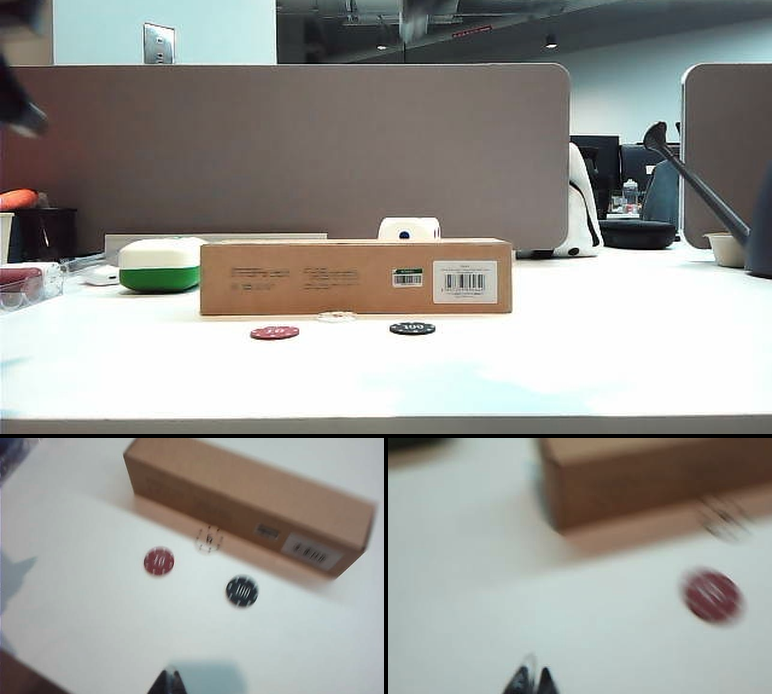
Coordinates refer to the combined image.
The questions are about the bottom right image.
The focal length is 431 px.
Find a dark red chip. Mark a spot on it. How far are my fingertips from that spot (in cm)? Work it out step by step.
Where the fingertips would meet: at (531, 685), depth ≈ 9.5 cm
Dark red chip: at (713, 596), depth ≈ 29.3 cm
Forward = object depth - fingertip depth = 29.3 - 9.5 = 19.8 cm
Right of the fingertips ≈ 10.3 cm
Down from the fingertips ≈ 2.0 cm
Total distance = √(forward² + right² + down²) = √(19.8² + 10.3² + 2.0²) = 22.4 cm
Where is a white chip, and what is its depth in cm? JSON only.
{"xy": [724, 519], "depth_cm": 33.7}
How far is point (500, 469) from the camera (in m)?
0.372
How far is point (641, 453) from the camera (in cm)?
29.2
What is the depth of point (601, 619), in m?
0.284
